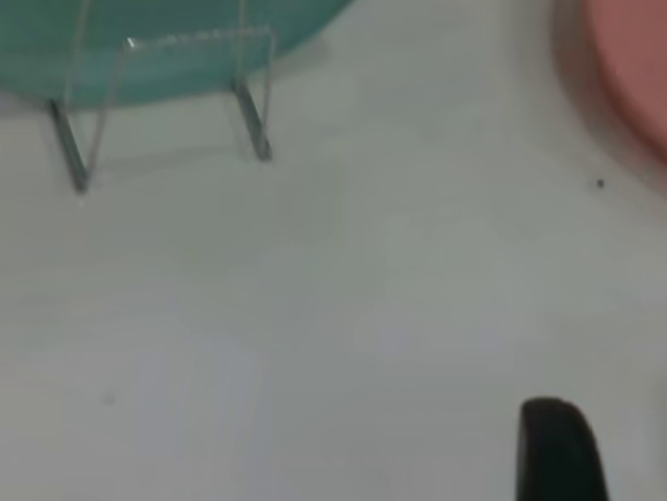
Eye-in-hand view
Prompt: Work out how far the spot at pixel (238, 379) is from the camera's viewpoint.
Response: It's roughly 42.6 centimeters from the lens.

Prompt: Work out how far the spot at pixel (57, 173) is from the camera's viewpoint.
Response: It's roughly 44.7 centimeters from the lens.

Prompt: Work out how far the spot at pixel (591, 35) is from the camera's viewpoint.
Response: It's roughly 52.6 centimeters from the lens.

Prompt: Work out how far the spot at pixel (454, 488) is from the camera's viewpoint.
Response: It's roughly 42.7 centimeters from the lens.

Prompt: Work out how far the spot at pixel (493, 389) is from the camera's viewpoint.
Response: It's roughly 45.0 centimeters from the lens.

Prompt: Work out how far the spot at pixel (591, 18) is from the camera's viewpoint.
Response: It's roughly 52.2 centimeters from the lens.

